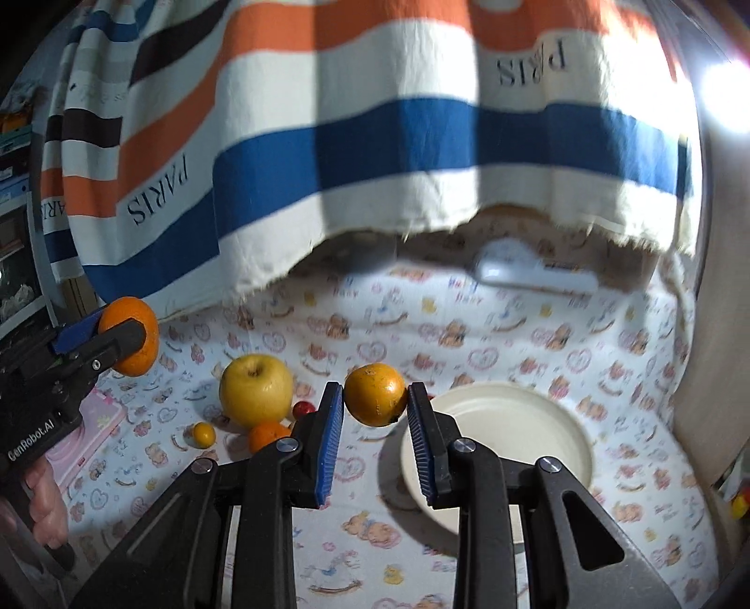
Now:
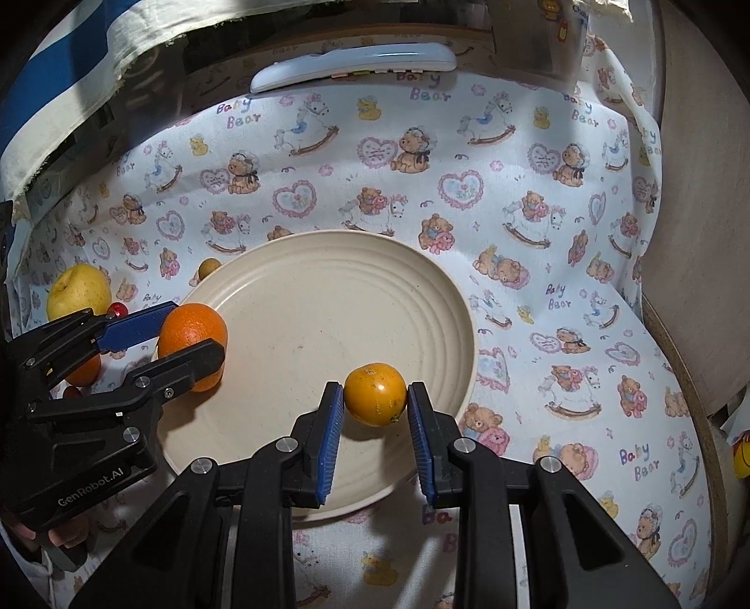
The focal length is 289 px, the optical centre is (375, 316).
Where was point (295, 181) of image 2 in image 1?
[487, 347]
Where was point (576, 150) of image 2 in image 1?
[644, 332]
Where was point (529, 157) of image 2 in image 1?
[619, 339]
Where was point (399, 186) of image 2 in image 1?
[546, 358]
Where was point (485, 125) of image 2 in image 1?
[600, 322]
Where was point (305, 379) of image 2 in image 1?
hidden
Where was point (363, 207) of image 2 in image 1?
[522, 369]
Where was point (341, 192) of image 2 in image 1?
[513, 358]
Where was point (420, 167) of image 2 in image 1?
[560, 347]
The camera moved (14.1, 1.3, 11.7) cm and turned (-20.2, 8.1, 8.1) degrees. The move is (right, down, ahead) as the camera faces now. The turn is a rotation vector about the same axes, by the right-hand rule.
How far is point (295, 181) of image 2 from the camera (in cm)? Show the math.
Same point in image 1: (487, 347)
Lens distortion: too large to triangulate
Depth by eye ≈ 19.8 cm
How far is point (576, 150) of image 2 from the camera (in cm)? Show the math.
Same point in image 1: (644, 332)
Lens distortion: too large to triangulate
Depth by eye ≈ 15.8 cm
